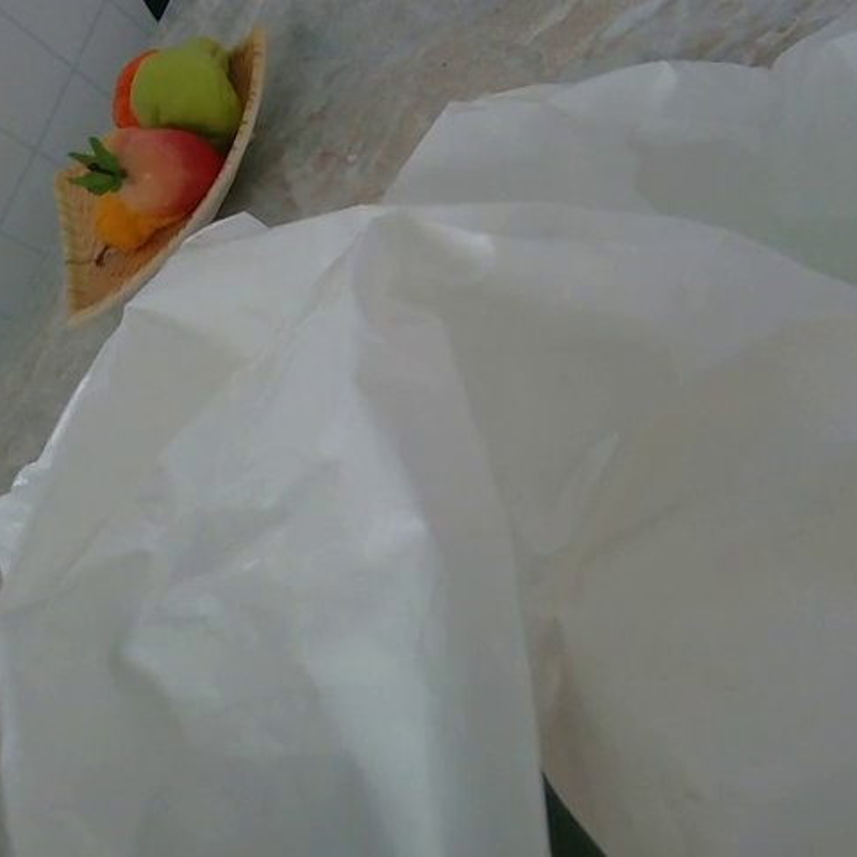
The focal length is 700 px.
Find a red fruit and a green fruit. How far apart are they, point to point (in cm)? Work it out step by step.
Red fruit: pixel (161, 170), depth: about 39.9 cm
Green fruit: pixel (181, 90), depth: about 41.2 cm
Difference in the image plane: about 5.3 cm
Depth difference = 41.2 - 39.9 = 1.3 cm
Total distance = sqrt(difference in the image plane^2 + depth difference^2) = sqrt(5.3^2 + 1.3^2) = 5.5 cm
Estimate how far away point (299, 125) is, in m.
0.458
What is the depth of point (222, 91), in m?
0.420
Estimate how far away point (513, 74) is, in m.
0.362
